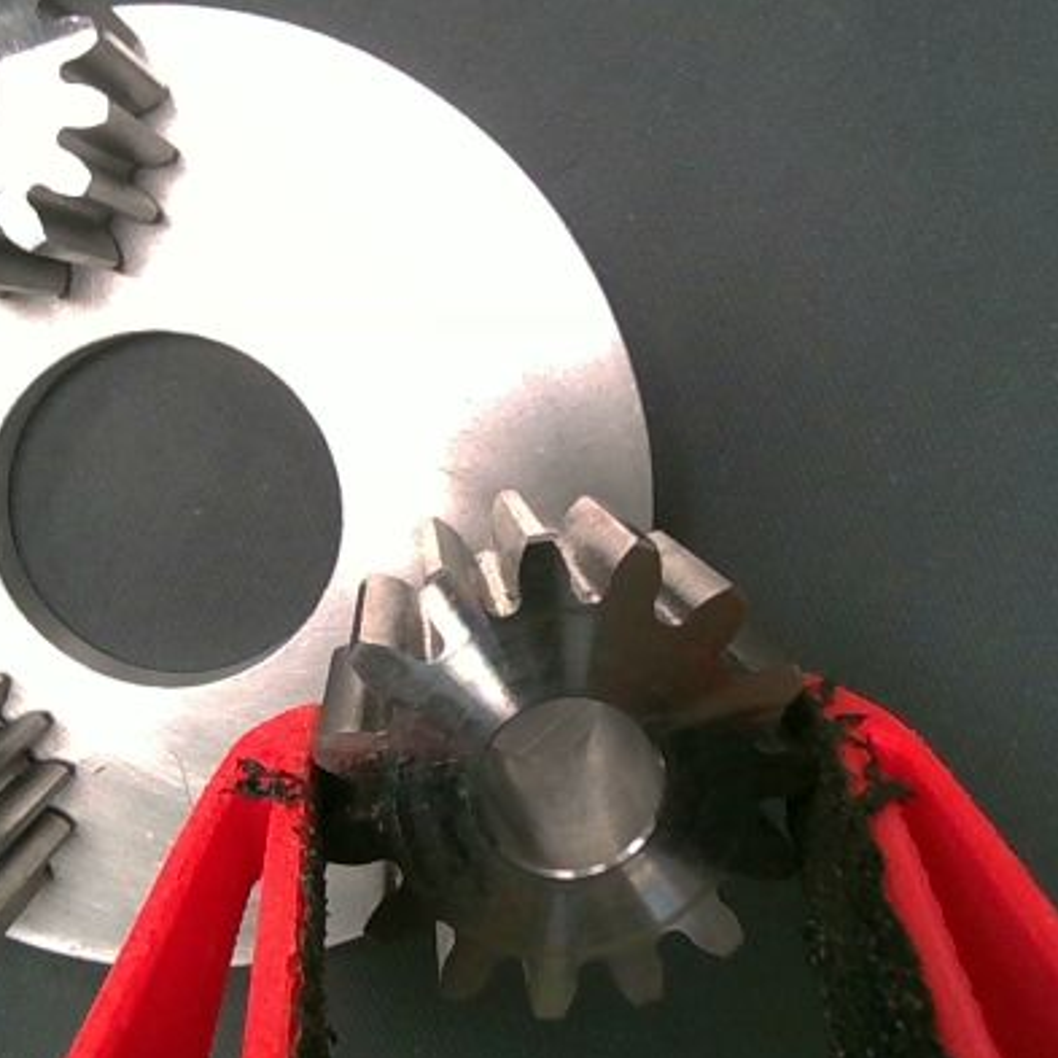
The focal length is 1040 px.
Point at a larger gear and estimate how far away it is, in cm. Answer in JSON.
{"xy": [526, 701], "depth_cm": 8.2}
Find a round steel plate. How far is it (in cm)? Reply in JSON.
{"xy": [354, 240], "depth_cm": 14.1}
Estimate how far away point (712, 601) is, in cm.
8.3
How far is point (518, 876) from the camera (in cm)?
8.4
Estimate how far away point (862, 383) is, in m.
0.15
